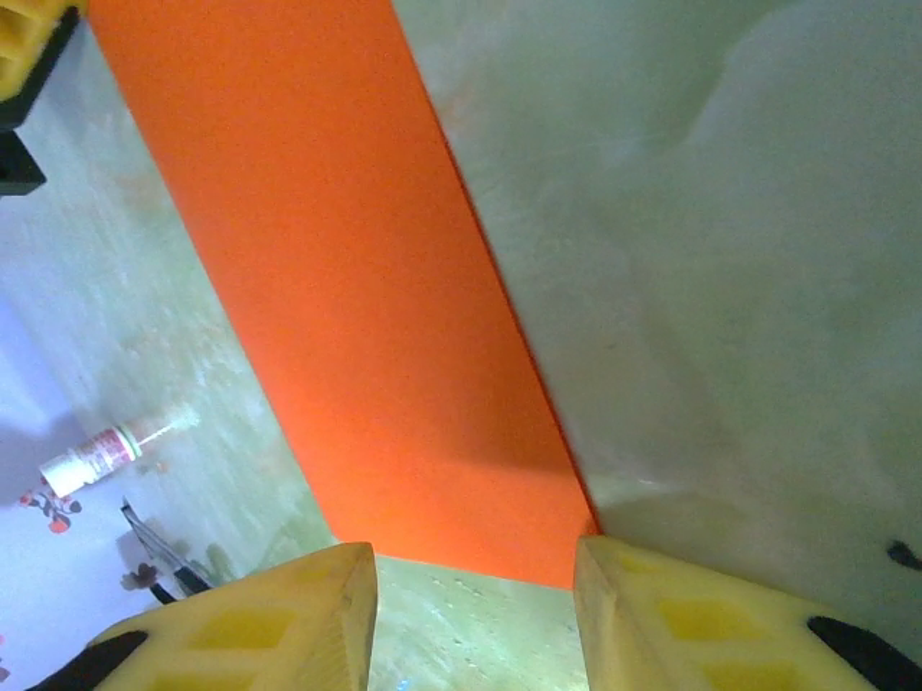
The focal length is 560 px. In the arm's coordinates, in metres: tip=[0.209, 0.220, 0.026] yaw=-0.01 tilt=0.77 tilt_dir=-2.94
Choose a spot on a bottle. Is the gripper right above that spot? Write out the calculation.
Bottle: pixel (117, 446)
Spot straight below the gripper: (531, 512)
Error right in the image ≈ -0.341 m
Error up in the image ≈ -0.185 m (as if seen from straight overhead; perspective puts the point's pixel above the landing spot)
Image right, in the arm's axes = (cos(yaw), sin(yaw)) = (cos(-0.01), sin(-0.01)) = (1.000, -0.010)
Image up, in the arm's axes = (-sin(yaw), cos(yaw)) = (0.010, 1.000)
Move = error right × image right + error up × image up = -0.341 × (1.000, -0.010) + (-0.185) × (0.010, 1.000) = (-0.343, -0.182) m
Target = tip + move = (0.209, 0.220) + (-0.343, -0.182) = (-0.134, 0.038) m
Distance to move = √((-0.343)² + (-0.182)²) = 0.388 m
Lined up (within 0.02 m)? 0.388 ≥ 0.02, so no
